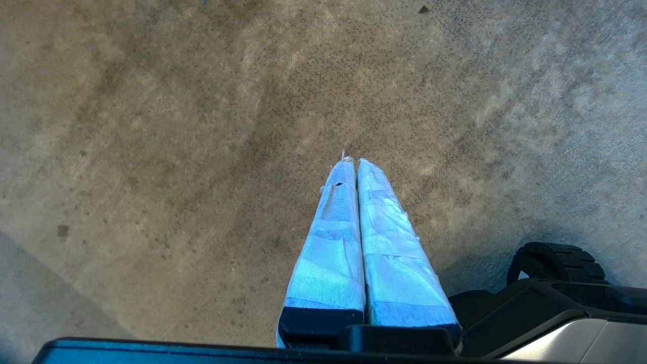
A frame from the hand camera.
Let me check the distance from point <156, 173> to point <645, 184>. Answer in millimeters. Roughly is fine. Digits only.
773

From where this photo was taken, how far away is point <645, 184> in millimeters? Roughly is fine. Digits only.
512

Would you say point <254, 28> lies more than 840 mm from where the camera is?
no

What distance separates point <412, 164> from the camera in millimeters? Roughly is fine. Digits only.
509

